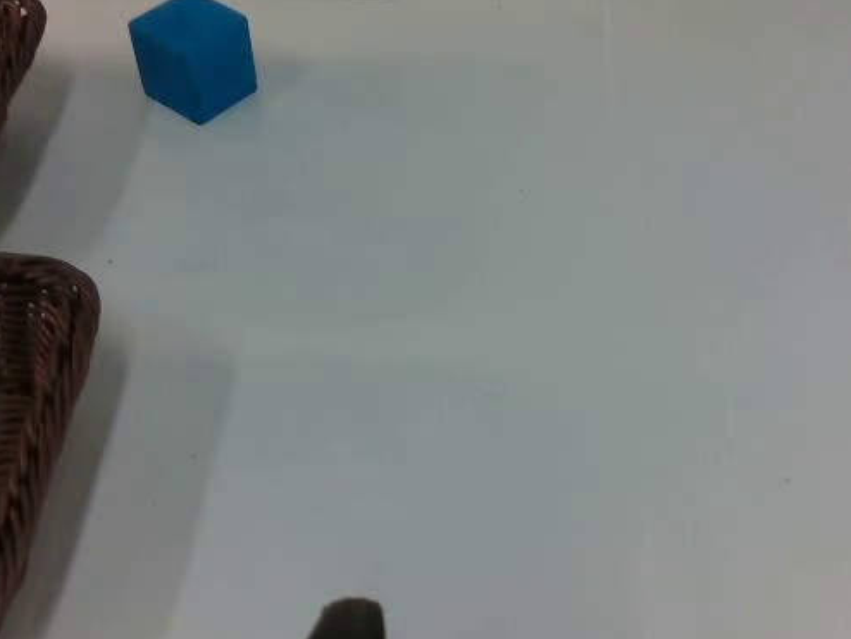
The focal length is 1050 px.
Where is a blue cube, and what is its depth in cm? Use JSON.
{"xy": [193, 54], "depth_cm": 59.3}
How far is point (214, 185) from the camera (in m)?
0.592
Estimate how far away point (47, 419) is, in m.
0.406
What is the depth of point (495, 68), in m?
0.666
